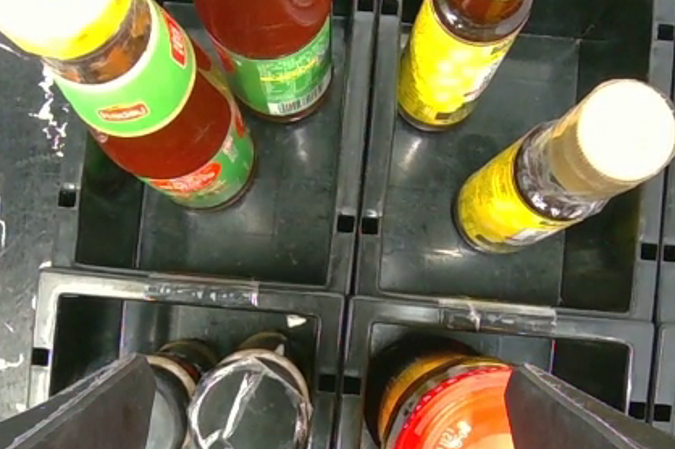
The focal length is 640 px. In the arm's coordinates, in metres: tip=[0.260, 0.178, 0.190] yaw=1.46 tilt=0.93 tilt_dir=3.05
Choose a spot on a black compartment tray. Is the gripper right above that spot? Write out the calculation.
Black compartment tray: pixel (286, 234)
Where the gripper would land: (333, 365)
Offset right in the image ≈ -0.025 m
Offset up in the image ≈ 0.065 m
Image right, in the arm's axes = (cos(yaw), sin(yaw)) = (cos(1.46), sin(1.46)) = (0.111, 0.994)
Image up, in the arm's axes = (-sin(yaw), cos(yaw)) = (-0.994, 0.111)
Move = offset right × image right + offset up × image up = -0.025 × (0.111, 0.994) + 0.065 × (-0.994, 0.111) = (-0.067, -0.018) m
New position = tip + move = (0.260, 0.178) + (-0.067, -0.018) = (0.193, 0.160) m
Length of the move = √((-0.067)² + (-0.018)²) = 0.069 m
Lined up (within 0.02 m)? 0.069 ≥ 0.02, so no
